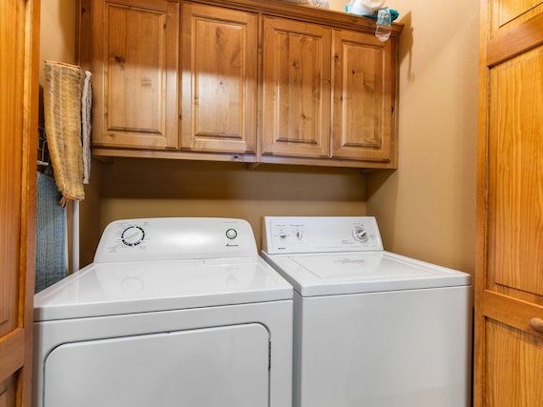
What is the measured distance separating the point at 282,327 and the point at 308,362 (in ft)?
0.49

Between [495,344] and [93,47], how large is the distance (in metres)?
1.96

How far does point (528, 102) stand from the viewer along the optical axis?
87 cm

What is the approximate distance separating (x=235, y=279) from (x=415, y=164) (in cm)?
114

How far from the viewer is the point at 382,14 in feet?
5.05

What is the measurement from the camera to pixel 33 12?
2.28 feet

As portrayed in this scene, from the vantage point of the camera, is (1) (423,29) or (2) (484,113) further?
(1) (423,29)

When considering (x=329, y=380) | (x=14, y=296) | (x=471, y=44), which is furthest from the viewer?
(x=471, y=44)

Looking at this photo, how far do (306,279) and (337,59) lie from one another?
46.5 inches

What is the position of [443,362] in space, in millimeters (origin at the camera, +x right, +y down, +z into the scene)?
(658, 611, 1101)

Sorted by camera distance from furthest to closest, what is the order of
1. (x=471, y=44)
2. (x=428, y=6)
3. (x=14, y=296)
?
(x=428, y=6) → (x=471, y=44) → (x=14, y=296)

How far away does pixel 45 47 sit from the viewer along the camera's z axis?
3.42 feet

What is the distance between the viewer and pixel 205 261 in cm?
137

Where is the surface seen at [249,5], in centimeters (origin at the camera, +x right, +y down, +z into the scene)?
(-11, -97, 142)

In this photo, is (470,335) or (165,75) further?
(165,75)

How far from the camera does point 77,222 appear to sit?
4.10 feet

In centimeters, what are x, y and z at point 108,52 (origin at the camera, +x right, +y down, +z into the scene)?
(-73, -67, 129)

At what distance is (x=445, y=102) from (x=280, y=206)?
103 cm

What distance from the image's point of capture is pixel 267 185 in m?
1.82

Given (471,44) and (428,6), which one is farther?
(428,6)

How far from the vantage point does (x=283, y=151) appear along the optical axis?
150cm

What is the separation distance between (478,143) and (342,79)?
786 millimetres

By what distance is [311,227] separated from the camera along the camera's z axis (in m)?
1.66
